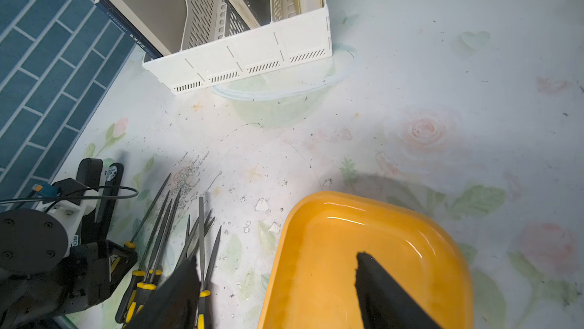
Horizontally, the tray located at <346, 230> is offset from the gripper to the right.
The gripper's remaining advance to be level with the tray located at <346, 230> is 0.14 meters.
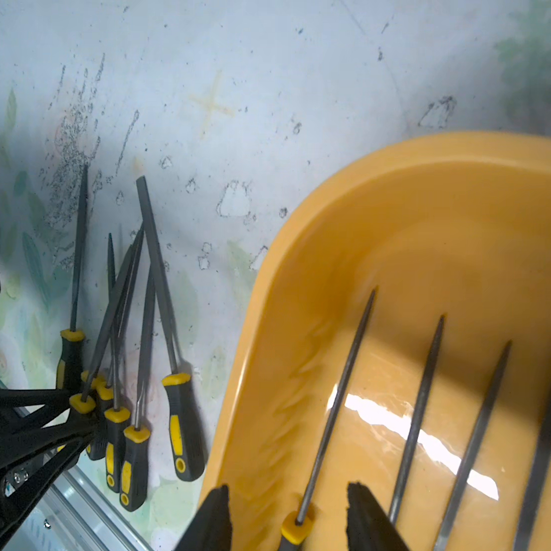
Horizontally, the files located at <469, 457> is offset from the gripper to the right.
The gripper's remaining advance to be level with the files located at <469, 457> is 0.03 meters.
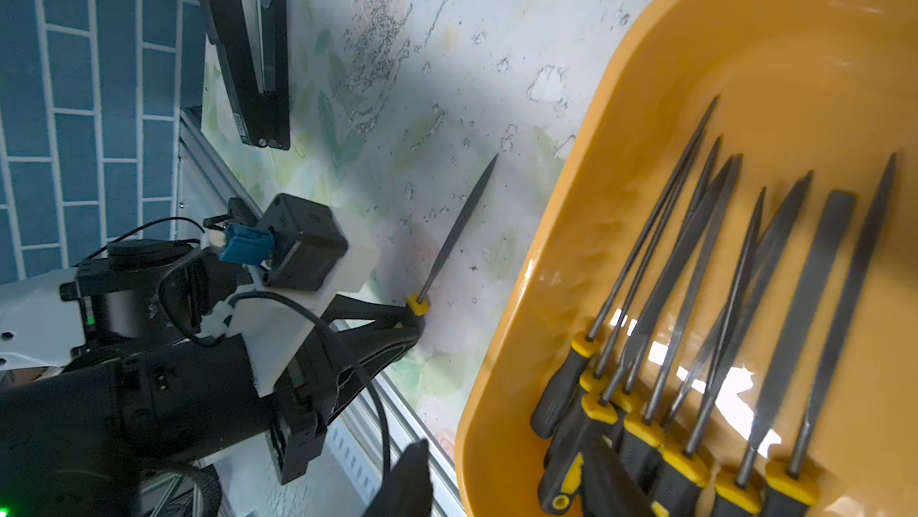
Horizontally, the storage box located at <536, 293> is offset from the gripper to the right.
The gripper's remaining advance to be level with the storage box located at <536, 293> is 0.07 meters.
